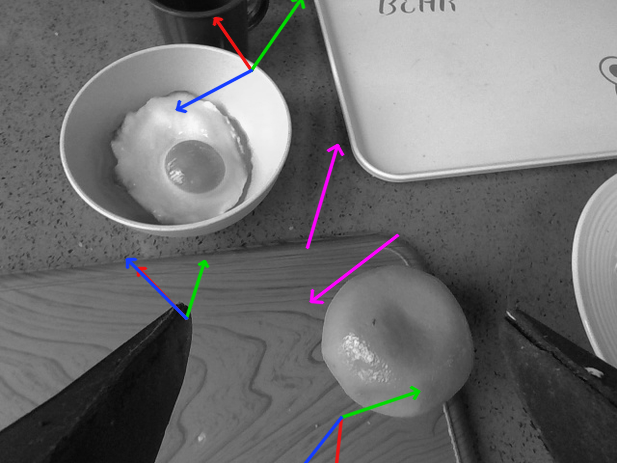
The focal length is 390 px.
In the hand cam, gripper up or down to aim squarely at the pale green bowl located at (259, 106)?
up
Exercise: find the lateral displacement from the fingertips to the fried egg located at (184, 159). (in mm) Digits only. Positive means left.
86
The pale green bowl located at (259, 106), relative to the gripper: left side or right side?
left
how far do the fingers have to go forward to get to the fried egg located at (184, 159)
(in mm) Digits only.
157
